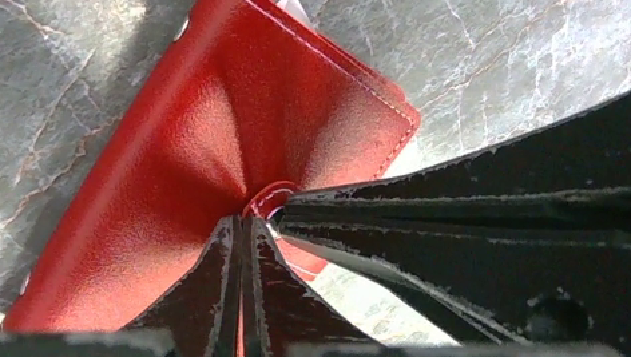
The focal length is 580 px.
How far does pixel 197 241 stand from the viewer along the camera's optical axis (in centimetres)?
14.8

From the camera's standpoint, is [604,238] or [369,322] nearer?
[604,238]

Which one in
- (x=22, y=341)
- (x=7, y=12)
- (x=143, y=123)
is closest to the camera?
(x=22, y=341)

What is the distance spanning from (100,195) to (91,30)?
0.039 m

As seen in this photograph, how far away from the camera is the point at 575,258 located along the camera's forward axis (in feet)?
0.285

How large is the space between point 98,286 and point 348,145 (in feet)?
0.243

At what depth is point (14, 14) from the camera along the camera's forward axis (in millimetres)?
108

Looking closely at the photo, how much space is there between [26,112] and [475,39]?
0.134 metres

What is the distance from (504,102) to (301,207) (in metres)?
0.105

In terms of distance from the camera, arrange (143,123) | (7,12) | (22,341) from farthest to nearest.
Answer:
(143,123) → (7,12) → (22,341)

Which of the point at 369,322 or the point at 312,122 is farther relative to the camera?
the point at 369,322

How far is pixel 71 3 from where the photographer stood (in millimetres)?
113

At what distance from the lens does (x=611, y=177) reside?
0.284ft

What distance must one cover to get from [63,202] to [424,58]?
4.38 inches

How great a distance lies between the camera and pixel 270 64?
135mm

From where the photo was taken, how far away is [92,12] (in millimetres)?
117

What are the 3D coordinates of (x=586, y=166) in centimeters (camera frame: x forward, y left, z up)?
(9.1, -4.0, 0.2)

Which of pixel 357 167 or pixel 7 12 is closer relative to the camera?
pixel 7 12

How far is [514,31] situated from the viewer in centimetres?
19.4

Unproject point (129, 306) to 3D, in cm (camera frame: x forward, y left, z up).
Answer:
(14.9, 4.9, -3.4)

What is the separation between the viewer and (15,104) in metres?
0.117

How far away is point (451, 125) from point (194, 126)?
0.327ft

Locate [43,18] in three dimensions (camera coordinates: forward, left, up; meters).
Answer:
(0.112, 0.056, 0.033)
